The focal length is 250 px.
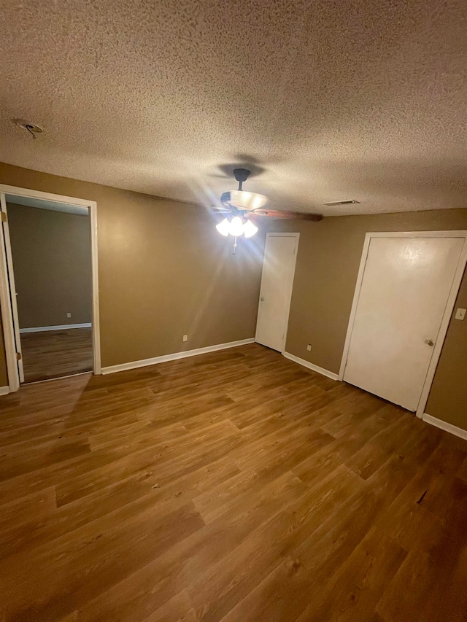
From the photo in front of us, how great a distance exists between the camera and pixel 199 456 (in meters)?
2.11

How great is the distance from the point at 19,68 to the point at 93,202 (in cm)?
201

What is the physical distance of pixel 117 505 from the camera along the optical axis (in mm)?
1660

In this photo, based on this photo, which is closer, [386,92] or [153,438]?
[386,92]

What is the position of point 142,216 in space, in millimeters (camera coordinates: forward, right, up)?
(3215, -1190, 1243)

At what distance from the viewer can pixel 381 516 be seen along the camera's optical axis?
1740 millimetres

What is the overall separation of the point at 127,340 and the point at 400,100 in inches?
138

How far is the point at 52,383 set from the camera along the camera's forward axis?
9.89 feet

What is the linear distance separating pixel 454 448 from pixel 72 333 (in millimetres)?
6020

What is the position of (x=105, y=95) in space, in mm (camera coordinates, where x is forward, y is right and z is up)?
(1154, -602, 1012)

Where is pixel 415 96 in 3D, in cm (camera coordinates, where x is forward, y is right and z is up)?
(98, 73, 86)

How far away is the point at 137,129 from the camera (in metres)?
1.45

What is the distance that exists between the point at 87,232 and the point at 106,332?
2.92m

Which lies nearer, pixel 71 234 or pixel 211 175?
pixel 211 175

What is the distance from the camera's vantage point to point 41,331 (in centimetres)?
482

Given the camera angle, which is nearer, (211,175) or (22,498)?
(22,498)

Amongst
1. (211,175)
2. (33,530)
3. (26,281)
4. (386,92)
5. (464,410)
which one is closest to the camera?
(386,92)

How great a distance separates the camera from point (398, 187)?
2.09 m

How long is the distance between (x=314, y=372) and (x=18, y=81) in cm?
413

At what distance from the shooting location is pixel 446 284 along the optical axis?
105 inches

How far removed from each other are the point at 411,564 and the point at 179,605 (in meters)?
1.36

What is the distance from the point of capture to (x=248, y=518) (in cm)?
165

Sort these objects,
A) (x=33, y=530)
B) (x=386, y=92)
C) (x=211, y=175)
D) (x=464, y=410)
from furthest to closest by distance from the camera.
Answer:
(x=464, y=410)
(x=211, y=175)
(x=33, y=530)
(x=386, y=92)
